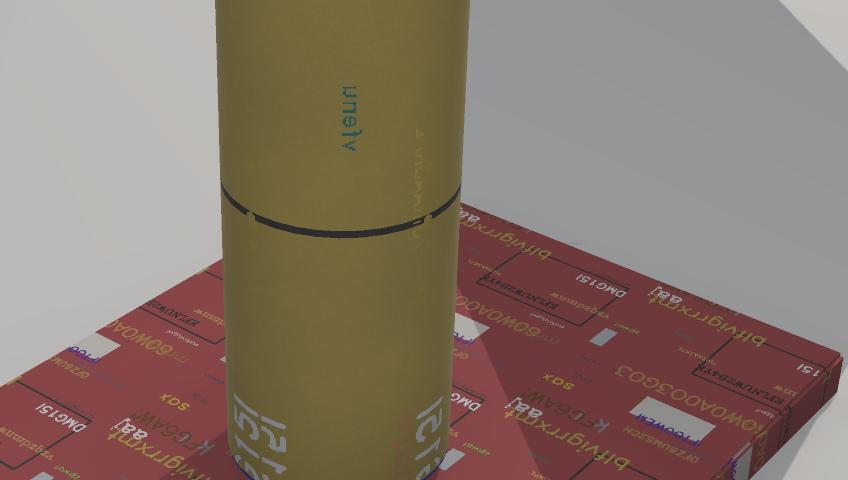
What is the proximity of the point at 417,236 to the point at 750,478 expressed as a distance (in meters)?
0.12

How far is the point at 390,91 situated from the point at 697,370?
14.9 cm

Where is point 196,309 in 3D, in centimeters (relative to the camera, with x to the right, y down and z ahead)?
(-6.1, 1.9, 49.0)

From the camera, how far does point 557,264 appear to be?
51.6cm

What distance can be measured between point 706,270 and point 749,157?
77mm

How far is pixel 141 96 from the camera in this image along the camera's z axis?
628 mm

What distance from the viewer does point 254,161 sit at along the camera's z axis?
0.38 metres

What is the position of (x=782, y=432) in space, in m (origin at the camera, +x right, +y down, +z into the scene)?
(0.091, 0.049, 0.462)

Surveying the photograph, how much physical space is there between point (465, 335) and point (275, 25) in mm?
149

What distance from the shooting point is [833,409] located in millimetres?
481

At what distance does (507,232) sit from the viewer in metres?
0.53

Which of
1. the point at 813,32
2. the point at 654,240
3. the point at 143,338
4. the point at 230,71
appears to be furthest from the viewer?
the point at 813,32

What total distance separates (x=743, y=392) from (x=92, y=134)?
24.7 centimetres

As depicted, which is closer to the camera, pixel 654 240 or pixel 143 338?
pixel 143 338

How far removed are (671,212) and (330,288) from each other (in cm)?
21.0

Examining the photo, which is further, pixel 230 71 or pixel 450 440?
pixel 450 440

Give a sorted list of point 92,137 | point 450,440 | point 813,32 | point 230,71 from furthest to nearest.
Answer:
point 813,32
point 92,137
point 450,440
point 230,71

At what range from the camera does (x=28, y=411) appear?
448 millimetres

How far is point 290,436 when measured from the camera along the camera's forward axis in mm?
406

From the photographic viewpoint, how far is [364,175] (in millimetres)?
371

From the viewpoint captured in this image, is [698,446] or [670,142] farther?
[670,142]

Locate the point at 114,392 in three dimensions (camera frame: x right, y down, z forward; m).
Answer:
(-0.078, 0.038, 0.456)

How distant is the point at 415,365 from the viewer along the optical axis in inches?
15.83
